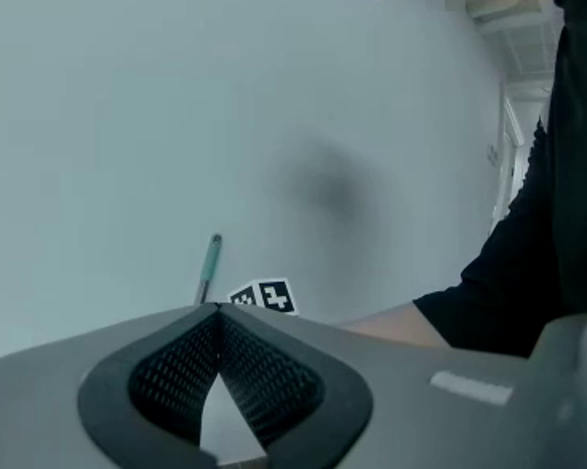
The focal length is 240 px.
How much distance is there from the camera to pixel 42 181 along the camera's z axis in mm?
265

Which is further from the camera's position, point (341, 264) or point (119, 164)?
point (341, 264)

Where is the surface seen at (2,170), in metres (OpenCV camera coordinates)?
(-0.496, -0.088, 0.212)

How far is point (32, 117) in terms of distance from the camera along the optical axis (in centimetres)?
22.1

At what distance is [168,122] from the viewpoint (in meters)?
0.369

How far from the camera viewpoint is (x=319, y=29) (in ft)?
1.623

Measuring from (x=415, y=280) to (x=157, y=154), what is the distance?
1.073 metres

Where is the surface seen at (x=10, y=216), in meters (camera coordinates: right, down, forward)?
(-0.494, -0.004, 0.243)

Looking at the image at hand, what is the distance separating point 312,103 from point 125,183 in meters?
0.458

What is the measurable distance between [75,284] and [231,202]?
0.362 metres

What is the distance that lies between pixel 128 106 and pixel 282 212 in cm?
39.9

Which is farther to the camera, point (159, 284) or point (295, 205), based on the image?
point (295, 205)

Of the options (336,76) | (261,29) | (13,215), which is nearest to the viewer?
(13,215)

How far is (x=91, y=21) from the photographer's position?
0.222m

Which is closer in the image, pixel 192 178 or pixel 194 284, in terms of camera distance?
pixel 192 178

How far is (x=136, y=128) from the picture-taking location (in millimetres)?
339

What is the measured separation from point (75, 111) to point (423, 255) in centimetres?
122.4

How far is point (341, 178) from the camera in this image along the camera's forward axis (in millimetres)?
645

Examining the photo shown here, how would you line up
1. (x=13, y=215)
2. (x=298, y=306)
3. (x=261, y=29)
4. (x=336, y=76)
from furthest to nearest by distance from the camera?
(x=298, y=306) → (x=336, y=76) → (x=261, y=29) → (x=13, y=215)

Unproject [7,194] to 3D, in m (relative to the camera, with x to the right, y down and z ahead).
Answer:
(-0.493, -0.045, 0.229)

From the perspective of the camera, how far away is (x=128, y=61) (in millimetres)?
290

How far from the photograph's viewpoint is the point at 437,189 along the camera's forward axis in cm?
97.7

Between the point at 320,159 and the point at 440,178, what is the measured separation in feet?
2.200
